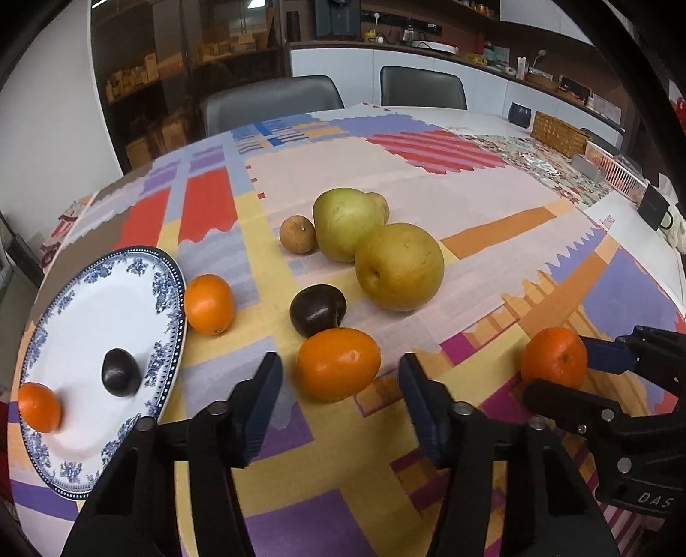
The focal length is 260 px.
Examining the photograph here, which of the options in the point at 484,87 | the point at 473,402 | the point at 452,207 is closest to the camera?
the point at 473,402

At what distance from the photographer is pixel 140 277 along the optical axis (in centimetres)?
16.7

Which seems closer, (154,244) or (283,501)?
(283,501)

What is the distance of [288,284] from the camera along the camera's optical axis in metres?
0.166

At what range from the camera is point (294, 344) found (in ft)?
0.453

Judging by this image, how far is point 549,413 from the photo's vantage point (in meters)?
0.086

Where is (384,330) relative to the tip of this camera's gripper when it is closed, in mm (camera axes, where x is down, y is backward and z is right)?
(-13, -12, 25)

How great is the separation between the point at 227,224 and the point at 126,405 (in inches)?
6.72

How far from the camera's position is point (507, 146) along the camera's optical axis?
40.6 cm

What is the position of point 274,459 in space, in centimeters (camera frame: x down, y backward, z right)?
(7.6, -9.9, -3.0)

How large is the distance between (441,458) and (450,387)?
0.202 feet

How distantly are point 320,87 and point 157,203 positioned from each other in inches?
21.55

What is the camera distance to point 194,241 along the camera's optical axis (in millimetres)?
204

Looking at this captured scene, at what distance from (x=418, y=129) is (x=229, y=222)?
1.330 feet

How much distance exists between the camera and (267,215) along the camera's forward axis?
0.725 ft

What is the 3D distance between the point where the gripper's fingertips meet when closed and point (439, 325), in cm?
6.0

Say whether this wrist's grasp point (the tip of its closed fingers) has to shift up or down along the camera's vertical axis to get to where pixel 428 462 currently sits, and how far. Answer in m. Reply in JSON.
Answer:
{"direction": "down", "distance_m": 0.042}

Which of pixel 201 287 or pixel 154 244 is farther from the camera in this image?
pixel 154 244

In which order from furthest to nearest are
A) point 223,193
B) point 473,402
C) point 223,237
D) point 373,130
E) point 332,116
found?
point 332,116 > point 373,130 > point 223,193 > point 223,237 > point 473,402

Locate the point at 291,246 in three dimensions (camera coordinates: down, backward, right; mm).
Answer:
(-31, -175, -33)

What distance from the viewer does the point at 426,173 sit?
275mm

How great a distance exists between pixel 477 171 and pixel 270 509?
39.2cm

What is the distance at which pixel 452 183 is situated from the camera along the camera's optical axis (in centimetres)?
26.0

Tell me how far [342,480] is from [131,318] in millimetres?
172

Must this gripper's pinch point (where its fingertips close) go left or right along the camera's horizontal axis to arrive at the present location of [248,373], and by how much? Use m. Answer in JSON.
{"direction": "left", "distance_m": 0.048}

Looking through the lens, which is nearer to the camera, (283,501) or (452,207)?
(283,501)

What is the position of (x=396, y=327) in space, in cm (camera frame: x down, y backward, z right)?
(2.0, -14.4, 3.1)
